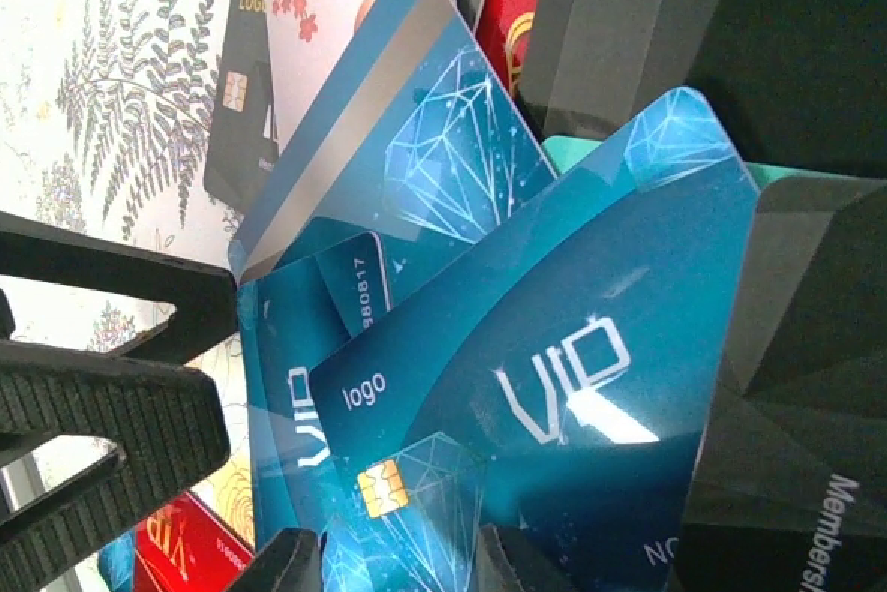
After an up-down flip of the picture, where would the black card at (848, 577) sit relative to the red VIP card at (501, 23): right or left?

Right.

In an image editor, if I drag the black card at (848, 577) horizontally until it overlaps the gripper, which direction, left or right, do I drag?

Left.

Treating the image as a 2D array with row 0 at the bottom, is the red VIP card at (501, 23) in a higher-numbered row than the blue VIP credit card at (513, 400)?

Yes.

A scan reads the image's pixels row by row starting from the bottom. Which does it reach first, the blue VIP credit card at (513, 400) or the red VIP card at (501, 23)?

The blue VIP credit card.

